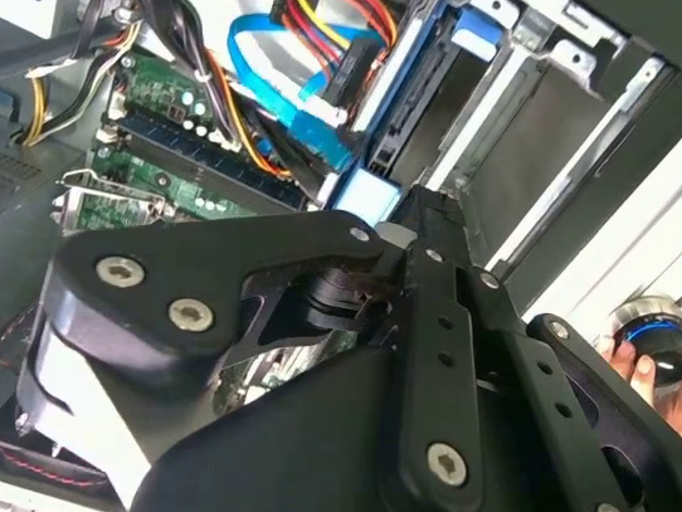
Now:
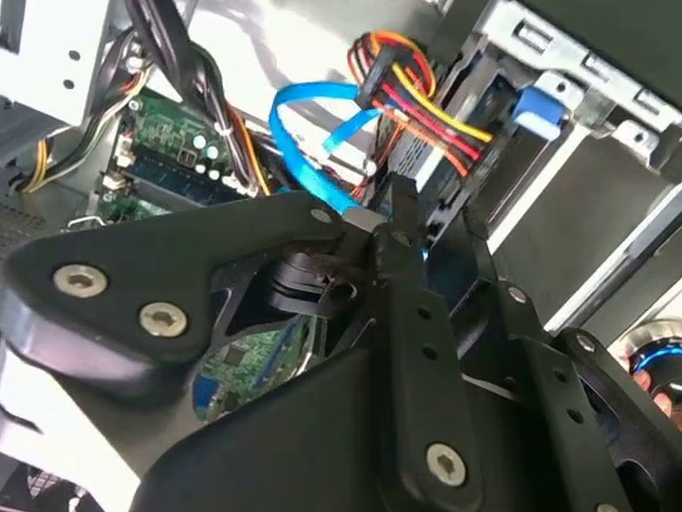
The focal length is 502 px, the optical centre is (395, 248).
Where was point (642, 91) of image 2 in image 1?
[570, 3]
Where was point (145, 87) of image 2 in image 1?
[136, 44]
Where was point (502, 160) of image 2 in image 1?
[446, 84]
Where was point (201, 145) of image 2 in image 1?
[189, 101]
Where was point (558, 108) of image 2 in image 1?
[496, 28]
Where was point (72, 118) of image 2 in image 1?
[41, 30]
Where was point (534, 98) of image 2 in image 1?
[472, 18]
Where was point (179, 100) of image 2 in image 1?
[169, 58]
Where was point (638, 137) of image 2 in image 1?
[576, 58]
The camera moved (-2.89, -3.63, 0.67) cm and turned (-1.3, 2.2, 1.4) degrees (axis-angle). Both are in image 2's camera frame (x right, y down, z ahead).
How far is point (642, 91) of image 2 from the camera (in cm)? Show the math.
Same point in image 1: (570, 3)
Lens distortion: small
Corrected for the turn = (570, 3) rotated by (1.3, -2.2, -1.4) degrees = (544, -12)
Parallax in y = -12 - 91 = -103 px
Pixels from centre = -12 - 248 = -260 px
Depth = (focal length * move down - pixels from centre * move ahead) / parallax = (502 * (-3.63) - (-260) * 0.67) / (-103) = (-1822.26 - (-174.2)) / (-103) = -1648.06 / (-103) = 16.0 cm
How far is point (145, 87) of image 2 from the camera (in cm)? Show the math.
Same point in image 1: (136, 44)
Lens distortion: small
Corrected for the turn = (136, 44) rotated by (1.3, -2.2, -1.4) degrees = (103, 33)
Parallax in y = 33 - 87 = -54 px
Pixels from centre = 33 - 248 = -215 px
Depth = (focal length * move down - pixels from centre * move ahead) / parallax = (502 * (-3.63) - (-215) * 0.67) / (-54) = (-1822.26 - (-144.05)) / (-54) = -1678.21 / (-54) = 31.1 cm
